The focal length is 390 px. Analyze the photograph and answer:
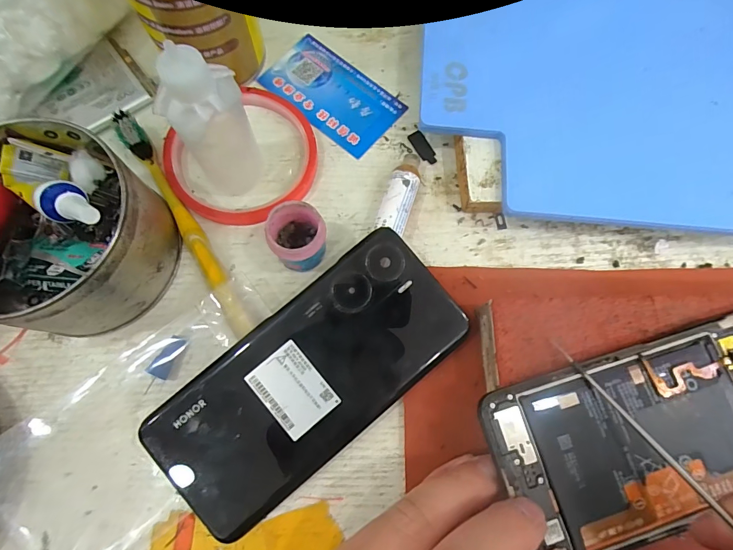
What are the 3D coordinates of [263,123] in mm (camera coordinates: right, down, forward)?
(-67, -98, 253)

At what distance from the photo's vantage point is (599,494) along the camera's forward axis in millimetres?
164

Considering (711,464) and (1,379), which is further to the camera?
(1,379)

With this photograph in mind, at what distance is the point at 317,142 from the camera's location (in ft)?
0.814

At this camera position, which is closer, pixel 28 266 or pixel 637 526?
pixel 637 526

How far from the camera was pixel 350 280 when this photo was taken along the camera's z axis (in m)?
0.200

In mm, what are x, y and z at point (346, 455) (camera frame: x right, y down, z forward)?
(-10, 93, 202)

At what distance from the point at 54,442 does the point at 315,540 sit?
0.140m

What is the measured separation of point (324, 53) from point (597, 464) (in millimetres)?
284

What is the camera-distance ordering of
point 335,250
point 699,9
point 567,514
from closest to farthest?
point 567,514, point 335,250, point 699,9

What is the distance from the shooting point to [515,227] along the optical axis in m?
0.240

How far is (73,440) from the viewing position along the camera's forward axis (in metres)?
0.197

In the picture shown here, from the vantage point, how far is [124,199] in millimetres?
172

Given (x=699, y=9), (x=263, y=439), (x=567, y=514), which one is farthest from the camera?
(x=699, y=9)

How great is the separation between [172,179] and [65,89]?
96 mm

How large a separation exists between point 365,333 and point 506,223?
11.4 centimetres

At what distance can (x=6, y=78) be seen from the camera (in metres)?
0.216

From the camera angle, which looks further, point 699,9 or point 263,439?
point 699,9

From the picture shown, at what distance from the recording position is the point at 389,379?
199 mm

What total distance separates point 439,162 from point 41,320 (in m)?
0.225

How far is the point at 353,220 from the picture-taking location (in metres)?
0.237

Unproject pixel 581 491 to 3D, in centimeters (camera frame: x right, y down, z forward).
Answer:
(9.1, 9.1, 16.4)

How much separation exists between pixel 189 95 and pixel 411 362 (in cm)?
16.0
